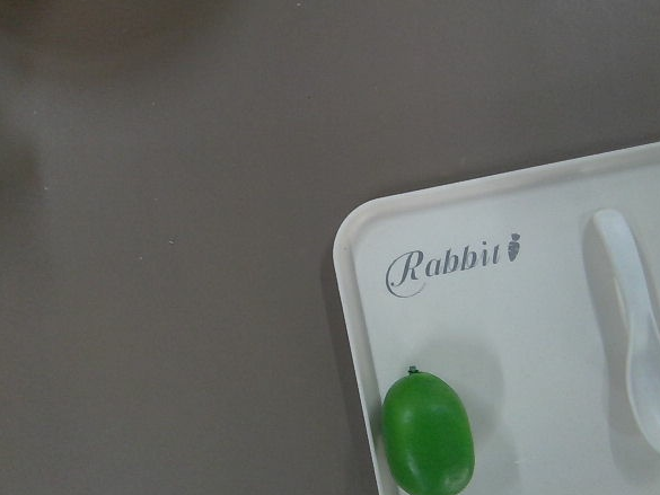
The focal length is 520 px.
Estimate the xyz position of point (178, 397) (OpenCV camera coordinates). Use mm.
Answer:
(-94, 93, 327)

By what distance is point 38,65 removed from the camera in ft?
1.164

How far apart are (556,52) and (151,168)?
0.894 ft

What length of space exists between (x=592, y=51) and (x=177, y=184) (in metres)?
0.282

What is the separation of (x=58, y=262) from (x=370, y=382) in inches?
8.39

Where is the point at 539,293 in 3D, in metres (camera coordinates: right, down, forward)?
(0.130, 0.029, 0.321)

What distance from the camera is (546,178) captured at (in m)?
0.329

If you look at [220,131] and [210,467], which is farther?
[220,131]

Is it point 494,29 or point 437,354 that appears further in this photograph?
point 494,29

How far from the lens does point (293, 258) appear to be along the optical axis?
0.333 metres

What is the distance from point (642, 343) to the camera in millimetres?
306

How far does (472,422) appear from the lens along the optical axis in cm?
31.5

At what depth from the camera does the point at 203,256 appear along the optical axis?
0.336 metres

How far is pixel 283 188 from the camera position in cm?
33.8

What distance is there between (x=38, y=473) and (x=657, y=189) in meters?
0.424

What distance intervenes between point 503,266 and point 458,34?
0.154 meters

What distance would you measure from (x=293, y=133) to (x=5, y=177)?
0.628 feet

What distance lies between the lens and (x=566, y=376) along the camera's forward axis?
0.314 meters

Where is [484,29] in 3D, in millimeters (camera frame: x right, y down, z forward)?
(101, -142, 342)

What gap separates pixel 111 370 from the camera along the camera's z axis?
1.085 feet

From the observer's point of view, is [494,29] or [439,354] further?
[494,29]
